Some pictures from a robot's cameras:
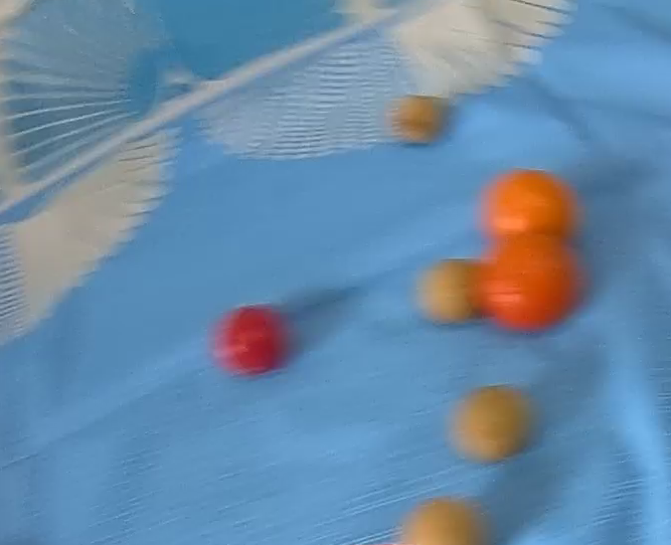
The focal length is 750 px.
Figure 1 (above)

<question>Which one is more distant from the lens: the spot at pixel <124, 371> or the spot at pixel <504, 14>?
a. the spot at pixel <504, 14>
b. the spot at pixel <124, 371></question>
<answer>a</answer>
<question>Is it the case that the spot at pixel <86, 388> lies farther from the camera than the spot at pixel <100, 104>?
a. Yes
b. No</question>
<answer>b</answer>
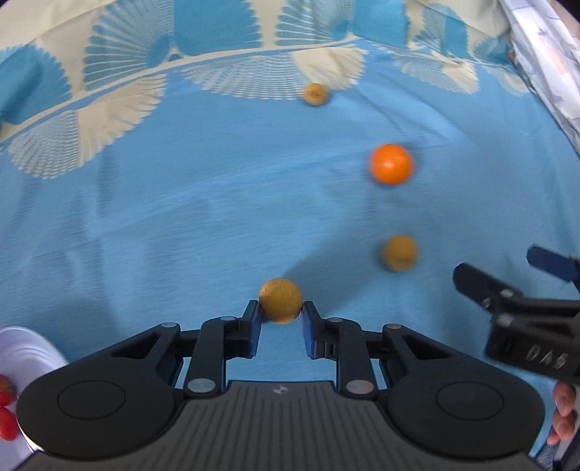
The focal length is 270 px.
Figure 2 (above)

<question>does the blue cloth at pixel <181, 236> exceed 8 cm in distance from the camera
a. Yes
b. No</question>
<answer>a</answer>
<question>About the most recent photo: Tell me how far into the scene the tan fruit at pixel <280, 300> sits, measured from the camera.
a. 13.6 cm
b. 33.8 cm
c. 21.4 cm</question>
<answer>a</answer>
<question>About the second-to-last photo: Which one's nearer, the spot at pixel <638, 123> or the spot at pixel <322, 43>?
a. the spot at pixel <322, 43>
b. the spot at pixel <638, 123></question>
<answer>b</answer>
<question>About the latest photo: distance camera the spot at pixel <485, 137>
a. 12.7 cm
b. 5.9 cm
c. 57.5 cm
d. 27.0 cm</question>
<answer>d</answer>
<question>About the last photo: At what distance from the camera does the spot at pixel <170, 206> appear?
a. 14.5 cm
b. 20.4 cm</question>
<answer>b</answer>
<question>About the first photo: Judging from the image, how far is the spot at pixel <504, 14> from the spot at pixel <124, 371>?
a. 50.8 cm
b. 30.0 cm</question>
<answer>b</answer>
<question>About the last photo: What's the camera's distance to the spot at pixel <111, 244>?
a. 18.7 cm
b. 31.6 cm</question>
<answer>a</answer>
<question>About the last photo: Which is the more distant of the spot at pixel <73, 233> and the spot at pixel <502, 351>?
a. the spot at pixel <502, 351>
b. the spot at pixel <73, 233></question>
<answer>b</answer>
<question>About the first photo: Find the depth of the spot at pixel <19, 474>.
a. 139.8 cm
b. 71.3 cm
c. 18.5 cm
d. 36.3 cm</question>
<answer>d</answer>
